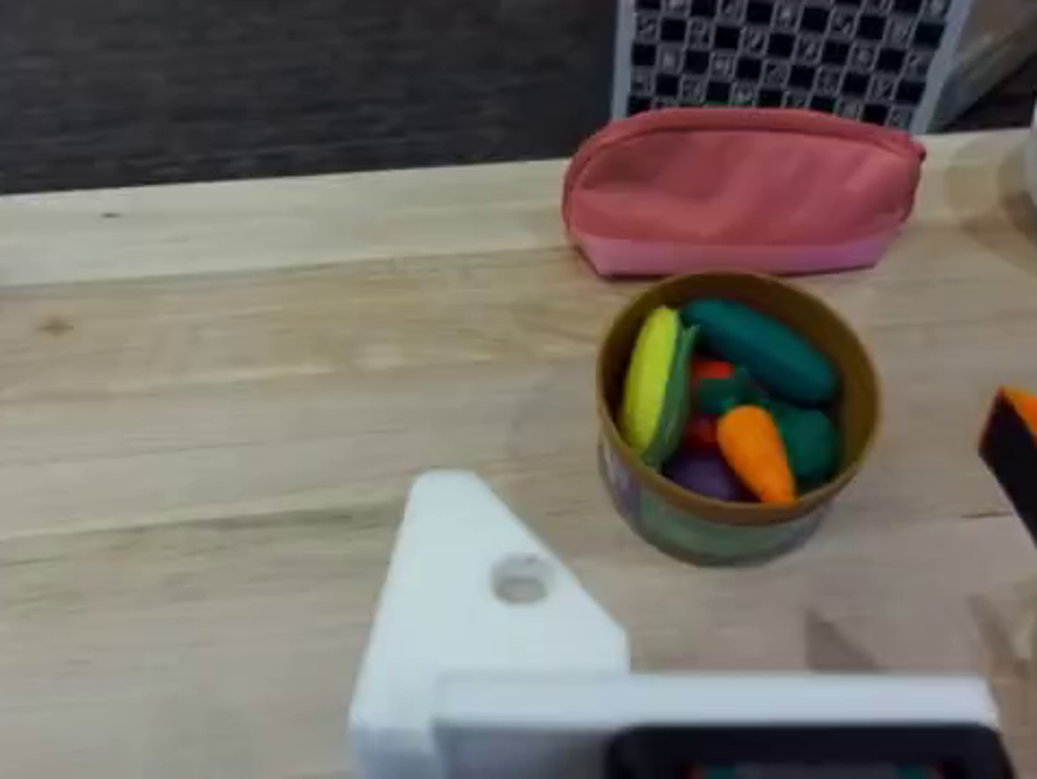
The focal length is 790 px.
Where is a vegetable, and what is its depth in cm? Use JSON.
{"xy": [748, 438], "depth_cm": 39.1}
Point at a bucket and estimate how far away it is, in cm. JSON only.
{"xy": [709, 532], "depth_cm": 39.9}
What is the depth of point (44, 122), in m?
2.07
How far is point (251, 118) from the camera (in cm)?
210.3
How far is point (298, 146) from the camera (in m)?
2.04
